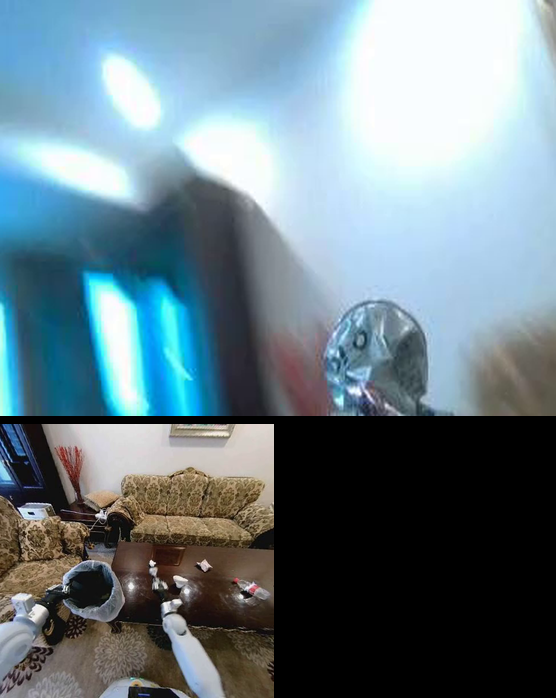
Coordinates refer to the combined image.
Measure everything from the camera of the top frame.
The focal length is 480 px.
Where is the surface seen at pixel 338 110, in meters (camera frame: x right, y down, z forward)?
(0.311, -0.369, 2.478)

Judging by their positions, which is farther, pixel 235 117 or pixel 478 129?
pixel 235 117

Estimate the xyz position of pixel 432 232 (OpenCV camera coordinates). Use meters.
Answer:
(0.685, 0.078, 2.086)

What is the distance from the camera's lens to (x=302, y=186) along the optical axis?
254.6cm

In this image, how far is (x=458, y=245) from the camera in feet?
6.58

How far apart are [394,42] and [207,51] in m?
0.95

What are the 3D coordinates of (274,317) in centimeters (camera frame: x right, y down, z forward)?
(-1.5, 42.9, 254.9)

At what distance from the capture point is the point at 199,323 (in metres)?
2.32

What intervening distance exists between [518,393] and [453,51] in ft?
3.89

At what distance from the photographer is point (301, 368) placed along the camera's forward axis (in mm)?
2246

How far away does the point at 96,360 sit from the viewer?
2.88m

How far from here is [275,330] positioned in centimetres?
251.1

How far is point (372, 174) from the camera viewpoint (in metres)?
2.31

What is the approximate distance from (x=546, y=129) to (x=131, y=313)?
7.304 ft

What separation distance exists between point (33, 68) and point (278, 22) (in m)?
1.15

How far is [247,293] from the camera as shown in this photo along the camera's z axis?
102.73 inches

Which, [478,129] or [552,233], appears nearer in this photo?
[552,233]

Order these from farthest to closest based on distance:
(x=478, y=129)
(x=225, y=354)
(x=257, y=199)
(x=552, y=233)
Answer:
1. (x=257, y=199)
2. (x=225, y=354)
3. (x=478, y=129)
4. (x=552, y=233)

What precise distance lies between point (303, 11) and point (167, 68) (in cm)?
73.8

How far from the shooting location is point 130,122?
2950 mm

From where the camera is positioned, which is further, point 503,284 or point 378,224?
point 378,224

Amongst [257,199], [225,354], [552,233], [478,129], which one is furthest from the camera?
[257,199]

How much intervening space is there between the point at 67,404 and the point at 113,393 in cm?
32.6
